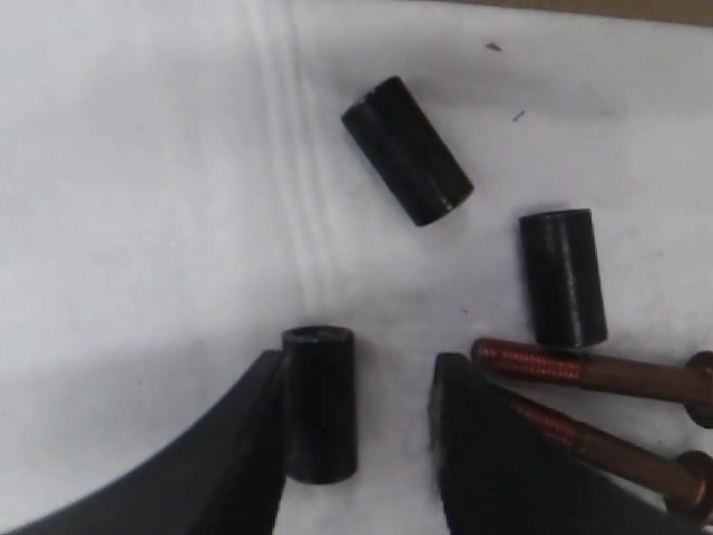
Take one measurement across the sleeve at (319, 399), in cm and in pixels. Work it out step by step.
Actual size ≈ 3.7 cm
Opposite edges: (317, 325), (322, 483)
Size in pixels = √((322 - 317)² + (483 - 325)²) = 158 px
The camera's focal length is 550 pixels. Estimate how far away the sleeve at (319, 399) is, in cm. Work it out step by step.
Distance = focal length × actual size / size in pixels = 550 × 3.7 / 158 = 12.9 cm
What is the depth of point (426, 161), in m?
0.13
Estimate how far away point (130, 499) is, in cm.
6.4
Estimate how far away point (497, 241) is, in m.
0.15
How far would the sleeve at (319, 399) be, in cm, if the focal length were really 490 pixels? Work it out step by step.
Distance = focal length × actual size / size in pixels = 490 × 3.7 / 158 = 11.5 cm
